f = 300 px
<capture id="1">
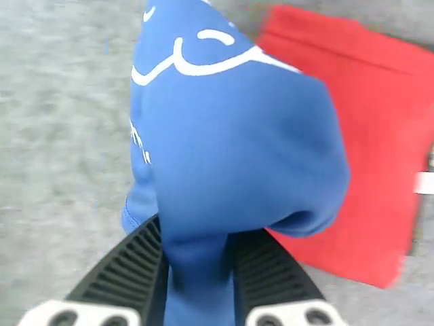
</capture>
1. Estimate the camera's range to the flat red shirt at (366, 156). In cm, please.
21.6 centimeters
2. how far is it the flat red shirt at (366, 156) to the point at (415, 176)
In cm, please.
3.8 centimeters
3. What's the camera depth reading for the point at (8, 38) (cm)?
23.7 centimeters
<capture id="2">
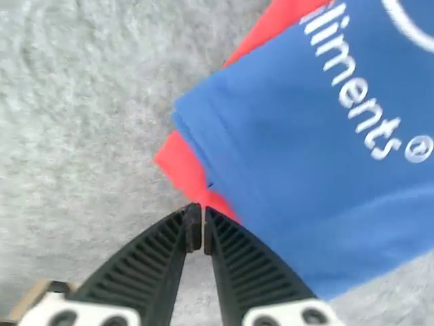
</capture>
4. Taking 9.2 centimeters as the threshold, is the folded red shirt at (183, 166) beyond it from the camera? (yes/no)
yes
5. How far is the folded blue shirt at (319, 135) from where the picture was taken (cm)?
16.2 centimeters
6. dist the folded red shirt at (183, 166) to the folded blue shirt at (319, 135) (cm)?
8.1 centimeters
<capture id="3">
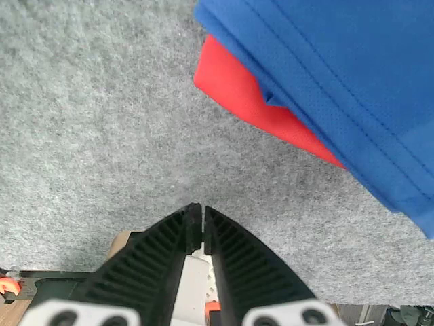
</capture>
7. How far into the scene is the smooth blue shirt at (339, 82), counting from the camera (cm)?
11.6 centimeters
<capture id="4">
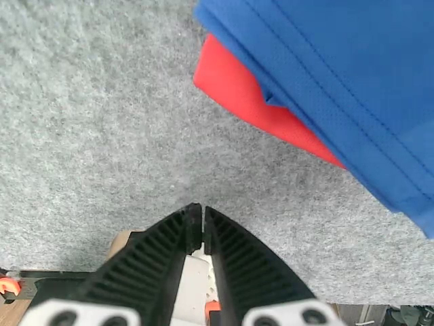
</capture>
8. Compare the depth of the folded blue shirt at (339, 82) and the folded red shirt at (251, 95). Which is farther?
the folded red shirt
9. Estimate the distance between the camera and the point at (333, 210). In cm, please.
21.8 centimeters
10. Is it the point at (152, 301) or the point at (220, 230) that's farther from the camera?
the point at (220, 230)
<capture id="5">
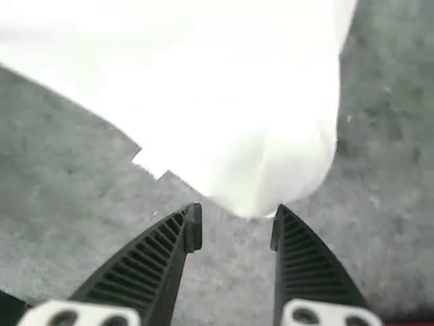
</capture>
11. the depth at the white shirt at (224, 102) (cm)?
12.3 centimeters
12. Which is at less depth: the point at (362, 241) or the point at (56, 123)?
the point at (56, 123)
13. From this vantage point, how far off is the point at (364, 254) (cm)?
17.2 centimeters
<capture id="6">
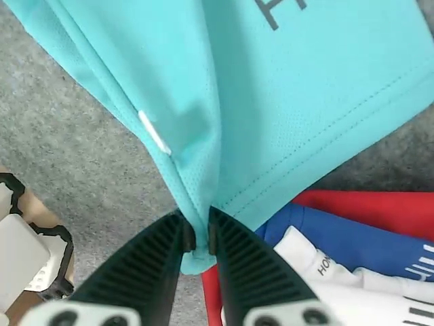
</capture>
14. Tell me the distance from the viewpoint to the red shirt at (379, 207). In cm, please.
16.1 centimeters
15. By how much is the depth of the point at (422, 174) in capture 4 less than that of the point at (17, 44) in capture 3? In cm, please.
4.6 centimeters
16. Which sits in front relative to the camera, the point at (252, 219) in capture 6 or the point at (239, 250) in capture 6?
the point at (239, 250) in capture 6
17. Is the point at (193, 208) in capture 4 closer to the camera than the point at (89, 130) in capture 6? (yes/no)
yes
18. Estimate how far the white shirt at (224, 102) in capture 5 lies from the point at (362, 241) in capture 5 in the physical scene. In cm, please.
10.8 centimeters
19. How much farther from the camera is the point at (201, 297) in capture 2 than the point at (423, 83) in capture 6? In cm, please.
11.8 centimeters
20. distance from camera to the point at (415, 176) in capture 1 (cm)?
21.8 centimeters
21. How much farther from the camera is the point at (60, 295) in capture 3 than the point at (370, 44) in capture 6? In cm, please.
14.1 centimeters
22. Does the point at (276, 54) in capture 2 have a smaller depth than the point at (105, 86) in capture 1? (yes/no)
yes
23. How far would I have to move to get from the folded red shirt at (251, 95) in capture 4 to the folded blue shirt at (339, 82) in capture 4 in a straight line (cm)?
4.0 centimeters
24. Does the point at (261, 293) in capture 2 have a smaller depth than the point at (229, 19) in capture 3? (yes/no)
yes
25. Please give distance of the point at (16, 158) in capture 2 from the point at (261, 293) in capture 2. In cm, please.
20.1 centimeters
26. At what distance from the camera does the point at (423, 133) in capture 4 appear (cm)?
11.8 centimeters
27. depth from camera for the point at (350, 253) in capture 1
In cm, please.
22.3 centimeters
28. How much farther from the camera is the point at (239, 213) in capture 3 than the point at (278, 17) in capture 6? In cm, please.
9.3 centimeters
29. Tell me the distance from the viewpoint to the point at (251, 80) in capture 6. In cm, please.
14.0 centimeters
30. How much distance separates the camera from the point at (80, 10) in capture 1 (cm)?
23.7 centimeters
